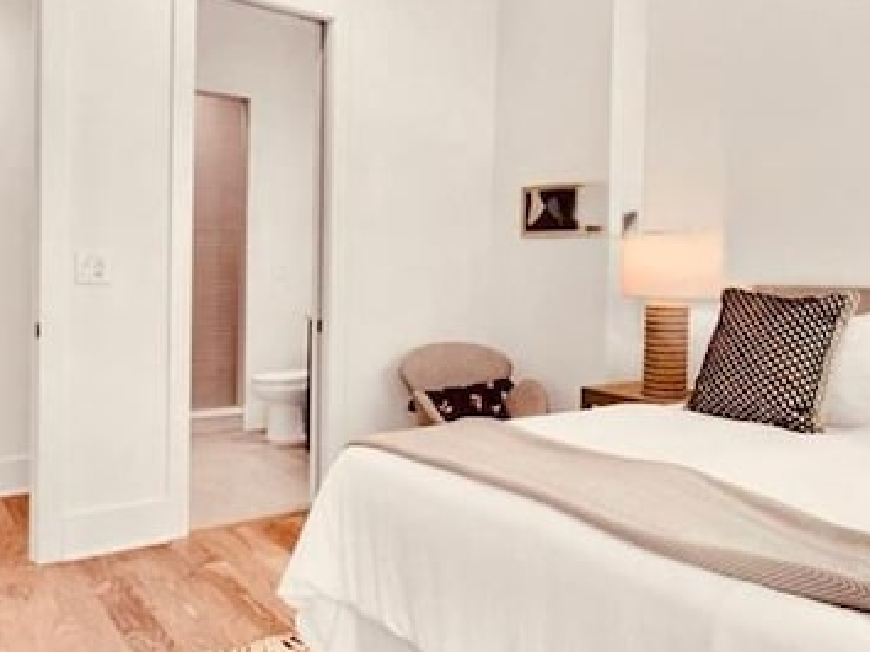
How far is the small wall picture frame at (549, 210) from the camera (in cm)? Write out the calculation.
Opposite edges: (522, 211), (579, 210)
True size ≈ 27.2 cm
Size in the image = √((579 − 522)² + (211 − 210)²) = 57 px
Focal length ≈ 830 px
Depth = focal length × true size / size in the image = 830 × 27.2 / 57 = 396.1 cm
